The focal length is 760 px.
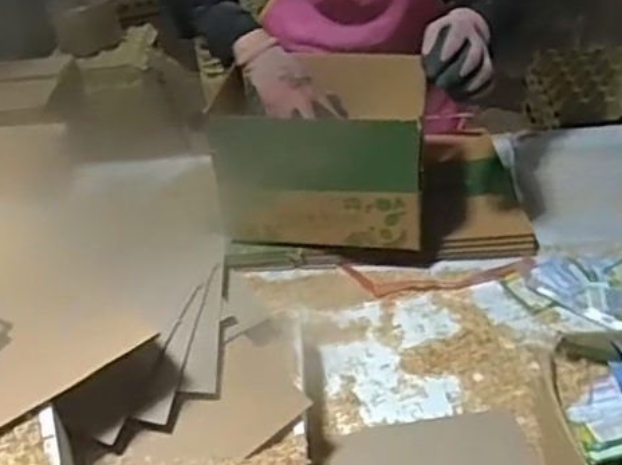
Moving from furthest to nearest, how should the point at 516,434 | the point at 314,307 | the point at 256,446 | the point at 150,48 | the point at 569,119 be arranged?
the point at 150,48 → the point at 569,119 → the point at 314,307 → the point at 516,434 → the point at 256,446

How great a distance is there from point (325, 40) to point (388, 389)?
0.534m

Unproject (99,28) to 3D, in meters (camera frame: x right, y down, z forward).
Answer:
(-0.601, -0.580, 2.154)

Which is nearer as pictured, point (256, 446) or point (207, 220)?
point (256, 446)

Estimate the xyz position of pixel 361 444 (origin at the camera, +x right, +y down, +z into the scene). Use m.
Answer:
(0.051, 0.216, 0.789)

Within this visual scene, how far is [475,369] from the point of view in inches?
33.20

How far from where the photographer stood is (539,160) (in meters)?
1.207

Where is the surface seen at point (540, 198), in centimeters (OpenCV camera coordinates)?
(34.0, -5.0, 113.3)

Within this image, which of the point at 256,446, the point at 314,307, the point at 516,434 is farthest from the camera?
the point at 314,307

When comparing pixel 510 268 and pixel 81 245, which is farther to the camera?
pixel 510 268

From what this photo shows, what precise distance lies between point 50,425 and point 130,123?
66.06 inches

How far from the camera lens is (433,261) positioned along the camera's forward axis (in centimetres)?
99.3

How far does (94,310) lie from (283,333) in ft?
0.633

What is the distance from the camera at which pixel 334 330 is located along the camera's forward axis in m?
0.903

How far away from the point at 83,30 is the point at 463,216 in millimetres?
1490

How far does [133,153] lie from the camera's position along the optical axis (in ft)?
7.185

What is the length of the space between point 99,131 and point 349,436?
156.4 centimetres

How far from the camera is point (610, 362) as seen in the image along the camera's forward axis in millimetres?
686

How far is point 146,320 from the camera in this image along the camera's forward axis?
720 mm

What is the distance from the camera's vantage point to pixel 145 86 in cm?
218.1

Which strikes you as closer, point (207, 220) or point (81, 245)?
point (81, 245)

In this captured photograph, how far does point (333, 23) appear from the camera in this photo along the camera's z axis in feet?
3.609

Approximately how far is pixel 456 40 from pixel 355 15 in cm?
25.9
